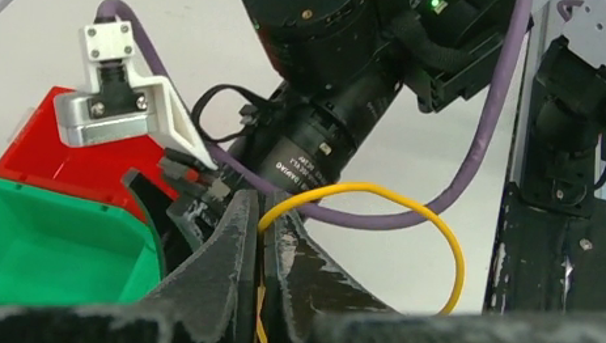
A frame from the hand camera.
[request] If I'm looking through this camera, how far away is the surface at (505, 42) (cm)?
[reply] 29.0
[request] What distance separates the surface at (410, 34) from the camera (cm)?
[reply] 28.0
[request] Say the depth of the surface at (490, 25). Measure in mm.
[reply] 291
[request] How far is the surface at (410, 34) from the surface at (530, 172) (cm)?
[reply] 38.4
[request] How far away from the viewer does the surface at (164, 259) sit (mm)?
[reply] 315
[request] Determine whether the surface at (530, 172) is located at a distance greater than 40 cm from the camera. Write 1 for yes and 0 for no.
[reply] 1
